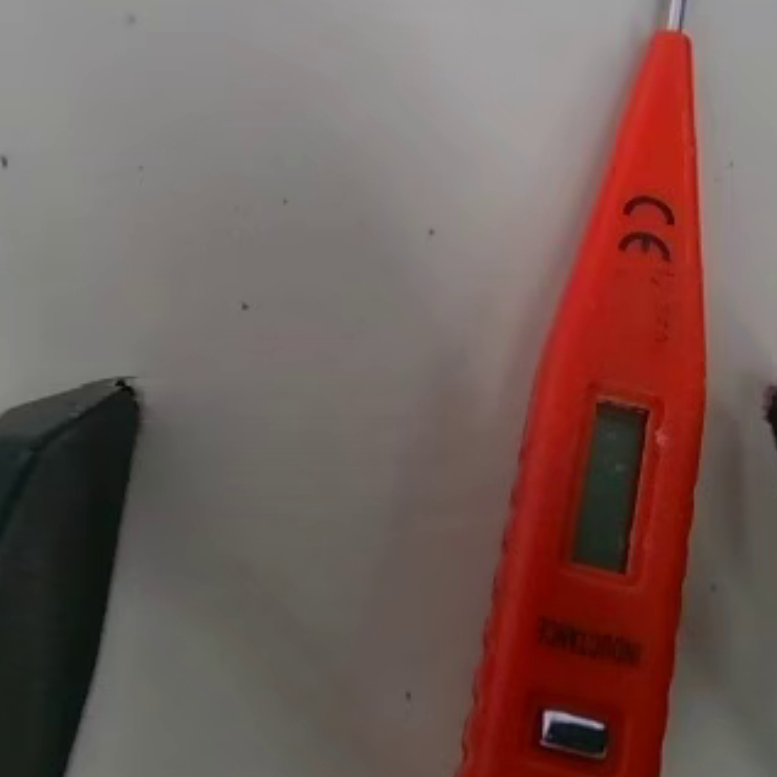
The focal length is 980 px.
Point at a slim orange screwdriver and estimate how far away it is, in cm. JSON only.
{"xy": [599, 507], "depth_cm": 9.2}
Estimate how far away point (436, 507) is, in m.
0.100
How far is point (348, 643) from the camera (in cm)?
9.6
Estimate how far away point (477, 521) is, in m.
0.100
